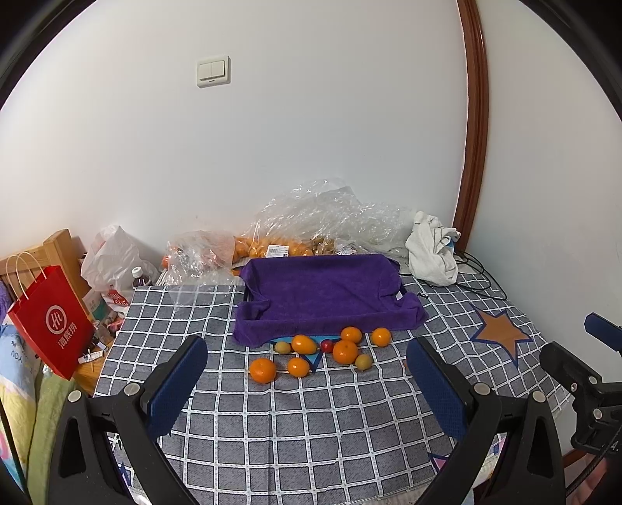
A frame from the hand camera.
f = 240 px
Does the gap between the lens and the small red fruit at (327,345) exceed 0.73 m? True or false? False.
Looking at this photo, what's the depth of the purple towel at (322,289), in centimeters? About 51.9 cm from the camera.
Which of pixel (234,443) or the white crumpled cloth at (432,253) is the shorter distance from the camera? The nearer one is pixel (234,443).
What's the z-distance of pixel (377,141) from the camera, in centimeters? The camera is 59.2 cm from pixel (377,141).
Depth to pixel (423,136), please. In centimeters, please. 58.8 cm, roughly.
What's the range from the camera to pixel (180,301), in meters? 0.466 m.
